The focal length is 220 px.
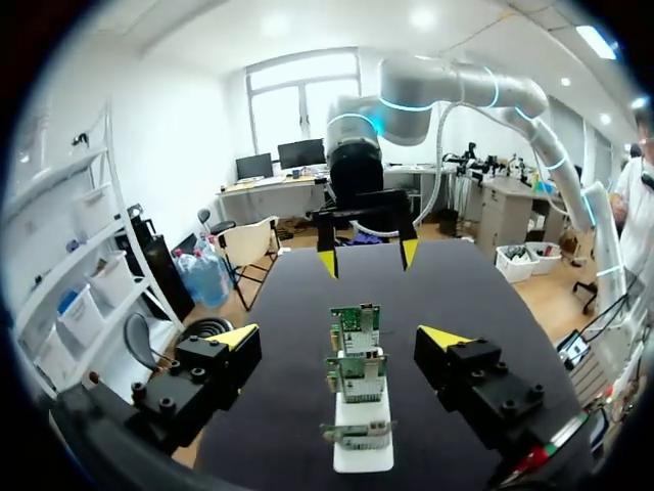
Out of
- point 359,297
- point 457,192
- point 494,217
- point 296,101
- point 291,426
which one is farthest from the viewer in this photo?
point 296,101

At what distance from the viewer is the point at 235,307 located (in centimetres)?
159.7

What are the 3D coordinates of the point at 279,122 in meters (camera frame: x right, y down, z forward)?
(-0.850, -1.891, 2.698)

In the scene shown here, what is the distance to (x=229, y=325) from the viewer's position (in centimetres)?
73.9

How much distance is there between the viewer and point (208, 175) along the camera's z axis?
2.302 metres

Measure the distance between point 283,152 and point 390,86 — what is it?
2614mm

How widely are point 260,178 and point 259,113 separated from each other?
3.557 feet

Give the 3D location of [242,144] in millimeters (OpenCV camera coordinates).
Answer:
(-1453, -1623, 2802)

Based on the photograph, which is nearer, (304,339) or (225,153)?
(304,339)

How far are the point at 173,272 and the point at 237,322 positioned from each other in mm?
697

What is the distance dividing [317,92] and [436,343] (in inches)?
128.28

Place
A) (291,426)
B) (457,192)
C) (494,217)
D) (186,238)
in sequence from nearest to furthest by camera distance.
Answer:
(291,426), (494,217), (186,238), (457,192)

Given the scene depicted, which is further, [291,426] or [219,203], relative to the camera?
[219,203]

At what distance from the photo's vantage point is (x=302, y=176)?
97.15 inches

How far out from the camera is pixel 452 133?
236.1cm

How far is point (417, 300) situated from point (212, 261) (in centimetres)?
161.4

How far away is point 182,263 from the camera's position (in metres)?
1.513

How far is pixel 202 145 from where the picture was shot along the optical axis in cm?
209.1

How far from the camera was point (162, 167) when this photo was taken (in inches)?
60.41

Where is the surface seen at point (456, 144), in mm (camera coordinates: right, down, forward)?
(1669, -1474, 2411)

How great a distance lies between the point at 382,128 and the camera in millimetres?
338

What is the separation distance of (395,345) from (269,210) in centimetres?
306.3

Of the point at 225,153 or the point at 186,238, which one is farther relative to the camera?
the point at 225,153
